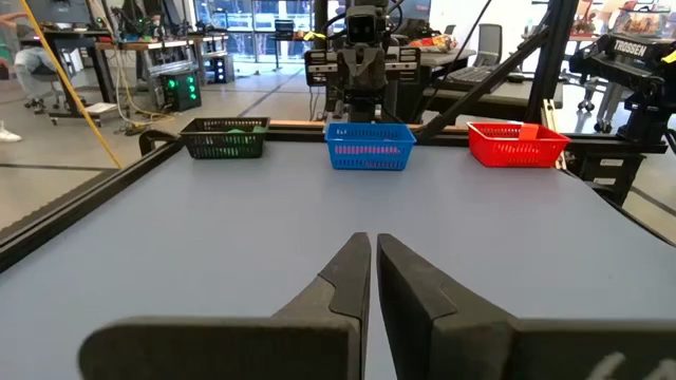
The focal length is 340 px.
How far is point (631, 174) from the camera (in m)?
0.738
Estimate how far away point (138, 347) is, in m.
0.035
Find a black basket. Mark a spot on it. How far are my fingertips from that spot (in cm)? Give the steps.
Where the fingertips would meet: pixel (372, 253), depth ~ 11.0 cm
Black basket: pixel (209, 137), depth ~ 60.9 cm
Ahead = object depth - fingertip depth = 60.9 - 11.0 = 49.9 cm
Right of the fingertips ~ -24.4 cm
Down from the fingertips ~ -11.8 cm
Total distance = sqrt(ahead**2 + right**2 + down**2) = sqrt(49.9**2 + (-24.4)**2 + (-11.8)**2) = 56.8 cm
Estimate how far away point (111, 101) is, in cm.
438.5
